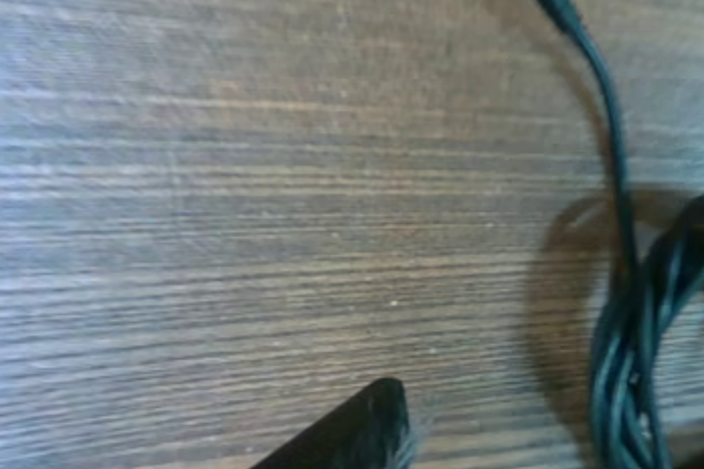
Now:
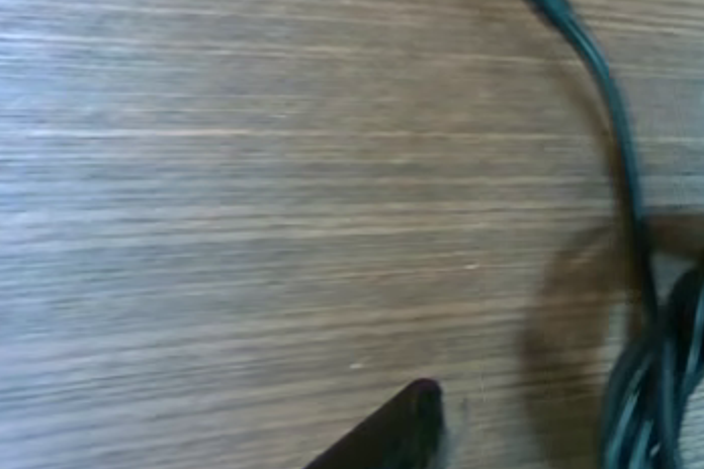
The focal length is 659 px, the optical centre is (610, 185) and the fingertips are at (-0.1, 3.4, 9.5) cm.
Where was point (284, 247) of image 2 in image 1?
[341, 202]
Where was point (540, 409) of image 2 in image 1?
[539, 347]
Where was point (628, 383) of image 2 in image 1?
[613, 325]
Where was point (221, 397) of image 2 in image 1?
[288, 323]
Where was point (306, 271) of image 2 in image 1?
[358, 222]
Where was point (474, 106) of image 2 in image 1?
[496, 93]
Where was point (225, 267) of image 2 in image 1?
[294, 216]
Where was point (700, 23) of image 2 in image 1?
[677, 34]
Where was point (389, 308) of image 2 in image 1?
[422, 256]
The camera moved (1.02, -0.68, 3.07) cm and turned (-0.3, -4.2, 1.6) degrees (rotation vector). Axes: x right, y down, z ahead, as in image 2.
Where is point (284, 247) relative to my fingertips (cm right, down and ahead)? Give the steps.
Same point in image 1: (341, 202)
Lens distortion: small
With the camera's turn undone = (341, 202) rotated by (0.3, 4.2, -1.6) degrees = (396, 205)
Disparity in x = 396 − 284 = 112 px
Pixels from centre = 396 − 610 = -214 px
Depth = (focal length × move right − pixels from centre × move ahead) ÷ disparity = (659 × 1.02 − (-214) × 3.07) ÷ 112 = (672.18 − (-656.98)) ÷ 112 = 1329.16 ÷ 112 = 11.9 cm
Right of the camera = (x − centre x) × depth ÷ focal length = (284 − 610) × 11.9 ÷ 659 = -5.9 cm
Down from the camera = (y − centre y) × depth ÷ focal length = (247 − 185) × 11.9 ÷ 659 = 1.1 cm
From the fingertips = (right, down, depth) − fingertips = (-5.9, 1.1, 11.9) − (-0.1, 3.4, 9.5) = (-5.8, -2.3, 2.4) cm
Between the fingers? no
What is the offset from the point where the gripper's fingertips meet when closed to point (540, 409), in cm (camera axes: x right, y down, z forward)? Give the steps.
Same point in image 1: (539, 347)
Lens distortion: small
With the camera's turn undone = (539, 347) rotated by (0.3, 4.2, -1.6) degrees = (592, 344)
Disparity in y = 344 − 409 = -65 px
Pixels from centre = 344 − 185 = 159 px
Depth = (focal length × move down − pixels from centre × move ahead) ÷ disparity = (659 × (-0.68) − 159 × 3.07) ÷ (-65) = (-448.12 − 488.13) ÷ (-65) = -936.25 ÷ (-65) = 14.4 cm
Right of the camera = (x − centre x) × depth ÷ focal length = (540 − 610) × 14.4 ÷ 659 = -1.5 cm
Down from the camera = (y − centre y) × depth ÷ focal length = (409 − 185) × 14.4 ÷ 659 = 4.9 cm
From the fingertips = (right, down, depth) − fingertips = (-1.5, 4.9, 14.4) − (-0.1, 3.4, 9.5) = (-1.4, 1.5, 4.9) cm
Between the fingers? no
